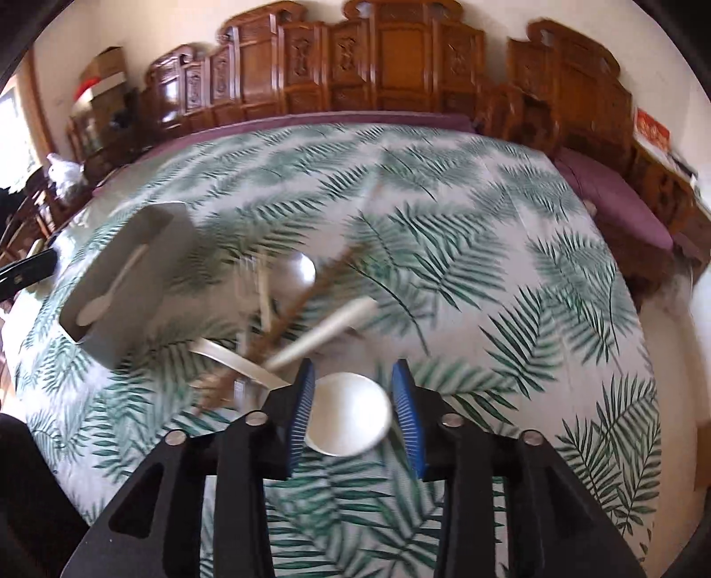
Q1. Is it the point at x=246, y=109 or the point at x=467, y=175 that's closer to the camera?
A1. The point at x=467, y=175, I think.

Q2. Is it the point at x=211, y=300 or the point at x=227, y=246 that's closer to the camera?
A2. The point at x=211, y=300, I think.

Q3. Is it the point at x=264, y=429 or the point at x=487, y=345 that's closer to the camera?
A3. The point at x=264, y=429, I think.

Q4. how far is the point at x=467, y=175 from the point at x=264, y=429 in real life
No need to be exact.
A4. Roughly 42 centimeters in a straight line.

Q5. Could you estimate how far the point at x=282, y=221 is from the camera? No need to be exact.
A5. 31 centimeters or so.

Q6. Estimate, in the real 3D scene, the distance from the point at x=282, y=221 to the point at x=211, y=300. No need to be exact.
A6. 13 centimeters

